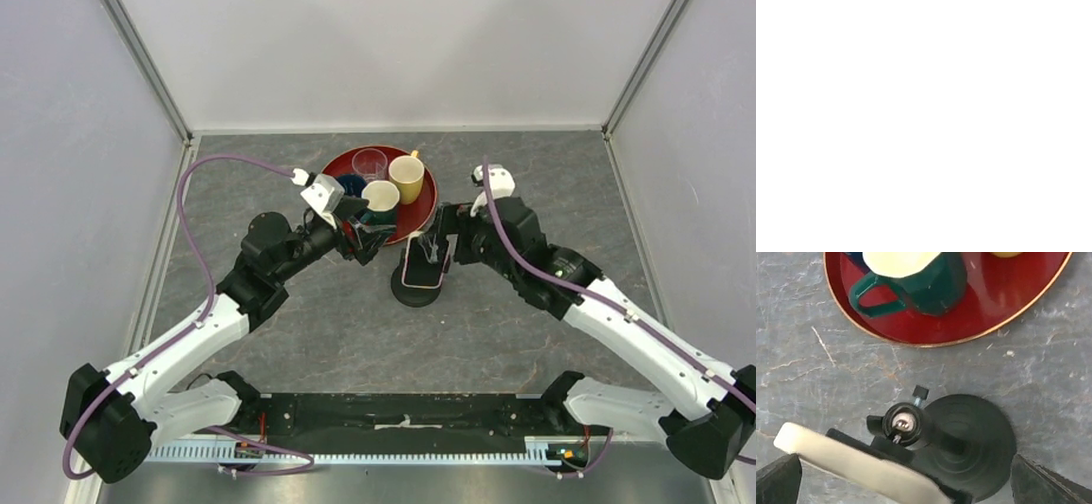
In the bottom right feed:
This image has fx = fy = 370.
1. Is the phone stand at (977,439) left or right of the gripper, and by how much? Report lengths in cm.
Close to 6.9 cm right.
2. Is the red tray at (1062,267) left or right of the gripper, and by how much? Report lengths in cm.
Close to 15.1 cm right.
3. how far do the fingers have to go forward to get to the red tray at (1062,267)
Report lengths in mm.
Approximately 252 mm.
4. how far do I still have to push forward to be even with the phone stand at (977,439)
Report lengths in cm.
Approx. 13.5 cm.
